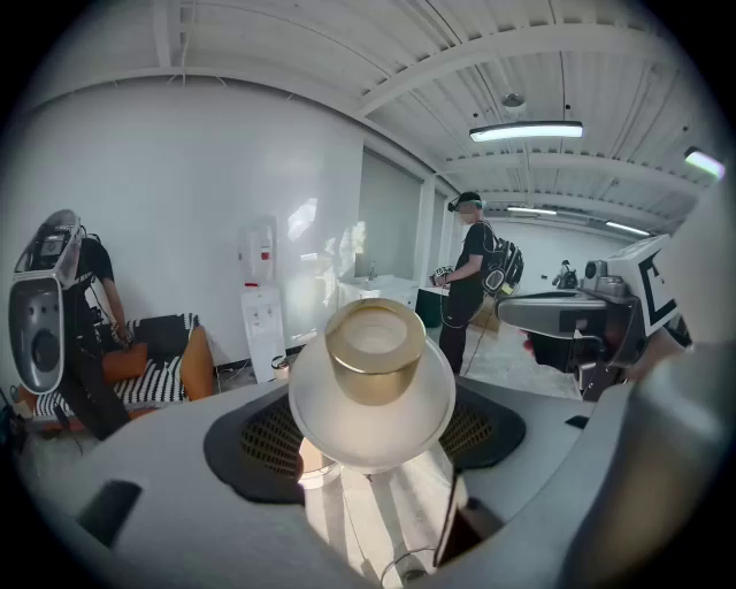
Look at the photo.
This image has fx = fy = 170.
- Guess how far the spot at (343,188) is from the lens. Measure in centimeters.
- 175.0 cm
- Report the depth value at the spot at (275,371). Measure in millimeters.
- 740 mm
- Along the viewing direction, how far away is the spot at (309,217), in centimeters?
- 159.5 cm
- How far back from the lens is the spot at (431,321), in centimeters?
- 267.3 cm
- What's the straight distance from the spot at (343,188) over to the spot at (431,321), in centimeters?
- 228.5 cm
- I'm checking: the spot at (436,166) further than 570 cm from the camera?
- no
